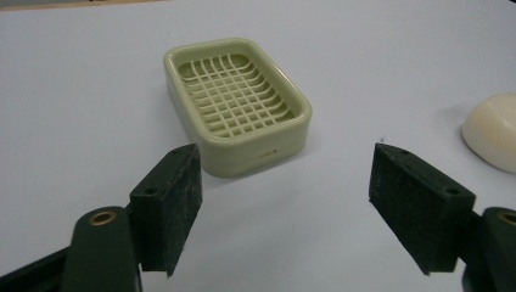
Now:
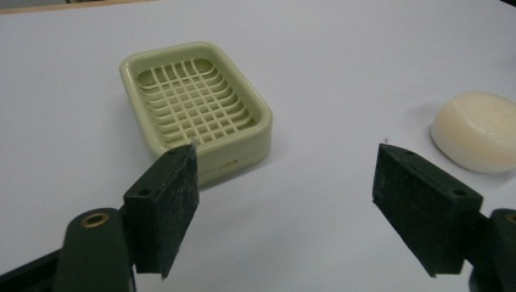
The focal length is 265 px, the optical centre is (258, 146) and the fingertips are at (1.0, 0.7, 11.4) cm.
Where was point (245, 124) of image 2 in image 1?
[283, 116]
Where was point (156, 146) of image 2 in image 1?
[203, 133]
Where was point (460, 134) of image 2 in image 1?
[494, 134]
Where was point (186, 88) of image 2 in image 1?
[224, 81]
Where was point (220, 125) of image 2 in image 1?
[259, 117]
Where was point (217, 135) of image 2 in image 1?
[257, 126]
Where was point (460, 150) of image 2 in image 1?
[494, 149]
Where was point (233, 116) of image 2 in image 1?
[271, 108]
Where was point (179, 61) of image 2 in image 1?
[217, 55]
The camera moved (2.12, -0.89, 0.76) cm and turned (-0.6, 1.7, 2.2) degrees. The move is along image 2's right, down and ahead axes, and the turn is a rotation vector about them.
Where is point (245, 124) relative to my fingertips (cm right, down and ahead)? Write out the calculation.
In image 1: (283, 116)
Lens distortion: small
Without the rotation = (283, 116) rotated by (0.6, -1.7, -2.2) degrees = (274, 112)
Parallax in x = 274 − 245 = 29 px
Pixels from centre = 274 − 258 = 16 px
Depth = (focal length × move right − pixels from centre × move ahead) ÷ parallax = (265 × 2.12 − 16 × 0.76) ÷ 29 = (561.8 − 12.16) ÷ 29 = 549.64 ÷ 29 = 19.0 cm
Right of the camera = (x − centre x) × depth ÷ focal length = (245 − 258) × 19.0 ÷ 265 = -0.9 cm
Down from the camera = (y − centre y) × depth ÷ focal length = (124 − 146) × 19.0 ÷ 265 = -1.6 cm
Offset = (right, down, depth) − fingertips = (-0.9, -1.6, 19.0) − (1.0, 0.7, 11.4) = (-1.9, -2.3, 7.6) cm
Is that point where the fingertips would close? no
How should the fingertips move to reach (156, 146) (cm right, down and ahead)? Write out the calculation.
In image 1: (203, 133)
Lens distortion: small
Without the rotation = (203, 133) rotated by (0.6, -1.7, -2.2) degrees = (194, 132)
Parallax in x = 194 − 156 = 38 px
Pixels from centre = 194 − 258 = -64 px
Depth = (focal length × move right − pixels from centre × move ahead) ÷ parallax = (265 × 2.12 − (-64) × 0.76) ÷ 38 = (561.8 − (-48.64)) ÷ 38 = 610.44 ÷ 38 = 16.1 cm
Right of the camera = (x − centre x) × depth ÷ focal length = (156 − 258) × 16.1 ÷ 265 = -6.2 cm
Down from the camera = (y − centre y) × depth ÷ focal length = (146 − 146) × 16.1 ÷ 265 = 0.0 cm
Offset = (right, down, depth) − fingertips = (-6.2, 0.0, 16.1) − (1.0, 0.7, 11.4) = (-7.2, -0.7, 4.7) cm
Is that point where the fingertips would close? no
